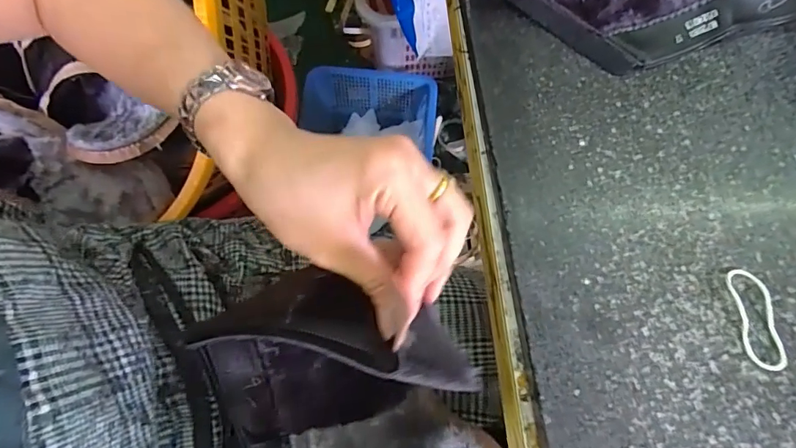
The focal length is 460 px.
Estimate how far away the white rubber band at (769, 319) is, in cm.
25.0
